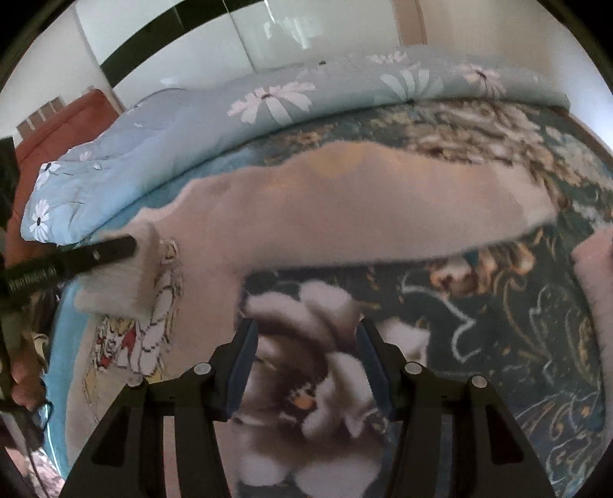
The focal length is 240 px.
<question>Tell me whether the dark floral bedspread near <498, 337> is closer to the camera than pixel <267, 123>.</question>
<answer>Yes.</answer>
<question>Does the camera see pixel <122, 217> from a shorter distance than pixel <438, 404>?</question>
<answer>No.</answer>
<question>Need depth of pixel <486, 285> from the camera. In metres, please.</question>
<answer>About 0.136 m.</answer>
